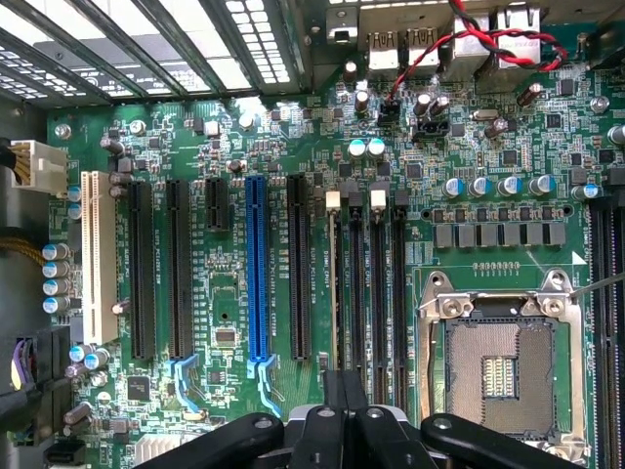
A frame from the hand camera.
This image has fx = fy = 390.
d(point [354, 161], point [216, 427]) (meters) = 0.153
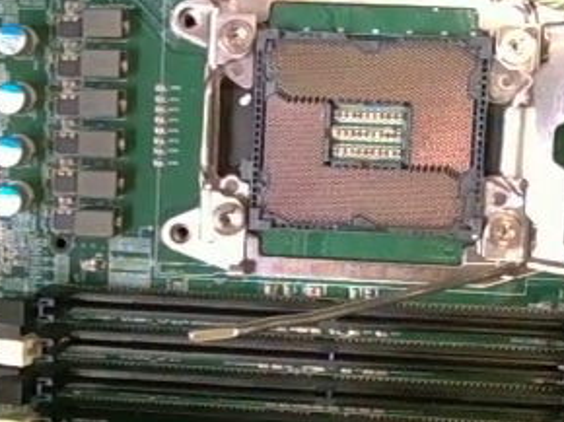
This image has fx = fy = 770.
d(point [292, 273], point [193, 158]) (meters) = 0.040
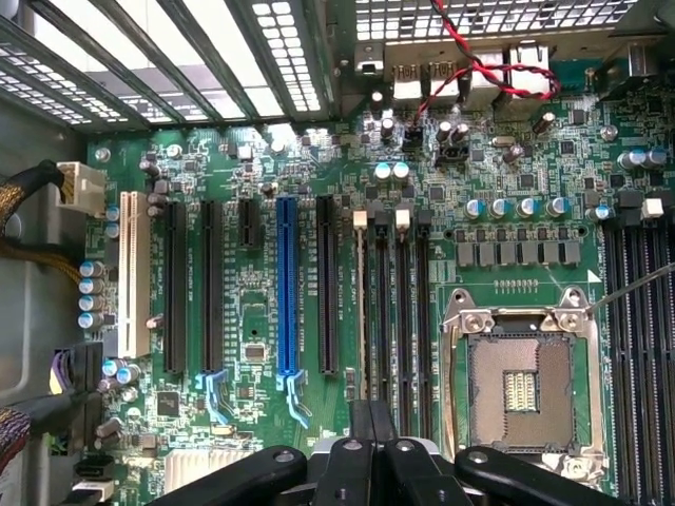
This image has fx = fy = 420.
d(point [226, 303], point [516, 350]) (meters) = 0.151
